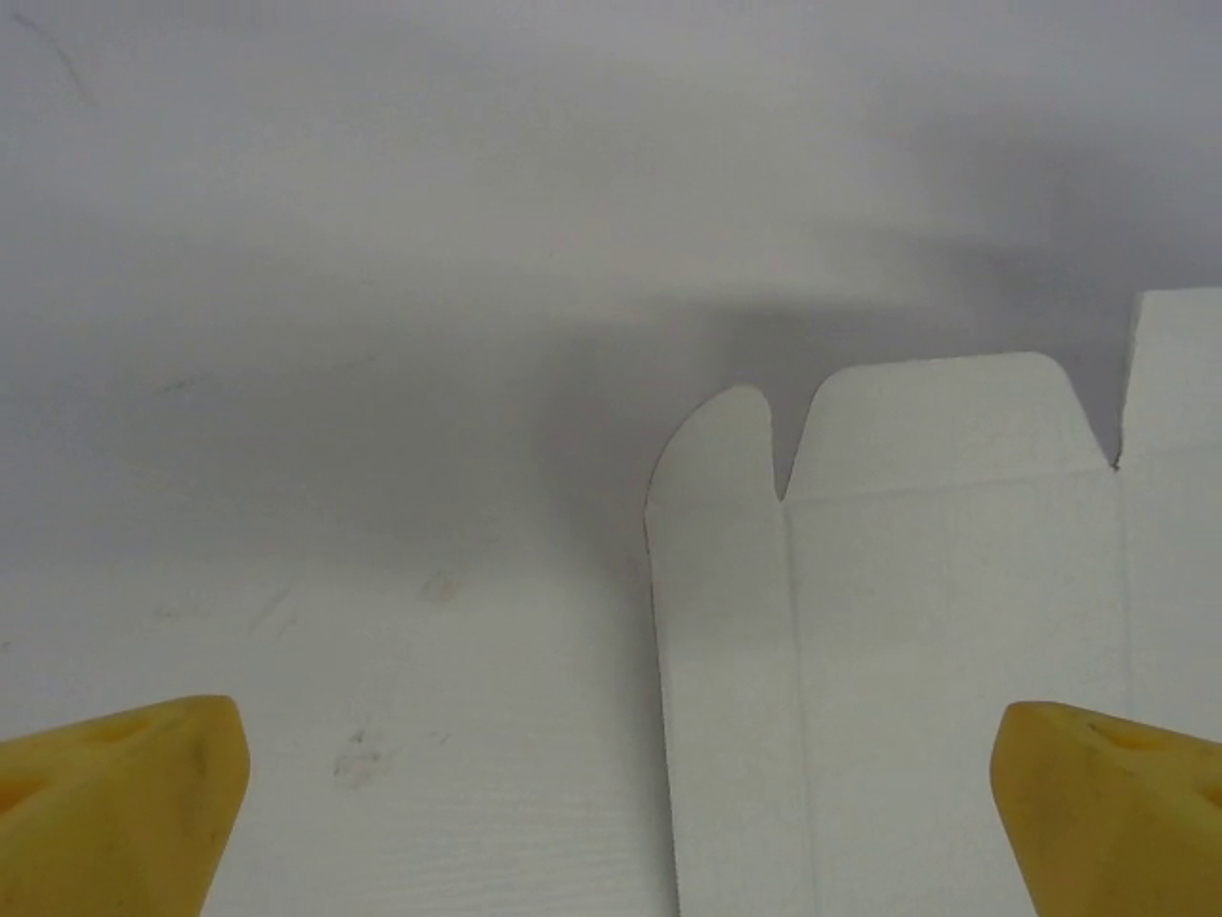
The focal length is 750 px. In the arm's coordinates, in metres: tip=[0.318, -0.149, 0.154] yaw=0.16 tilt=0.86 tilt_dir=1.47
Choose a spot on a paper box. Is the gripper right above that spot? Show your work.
Paper box: at (884, 698)
Going straight down, the gripper lands at: (486, 740)
Gap right in the picture: about 0.114 m
Gap up in the picture: about 0.012 m
Picture right, in the arm's axes = (cos(yaw), sin(yaw)) = (cos(0.16), sin(0.16)) = (0.987, 0.159)
Picture up, in the arm's axes = (-sin(yaw), cos(yaw)) = (-0.159, 0.987)
Move = gap right * picture right + gap up * picture up = 0.114 * (0.987, 0.159) + 0.012 * (-0.159, 0.987) = (0.111, 0.030) m
Target = tip + move = (0.318, -0.149) + (0.111, 0.030) = (0.429, -0.119) m
Distance to move = sqrt(0.111^2 + 0.030^2) = 0.115 m
Lined up (within 0.02 m)? 0.115 >= 0.02, so no
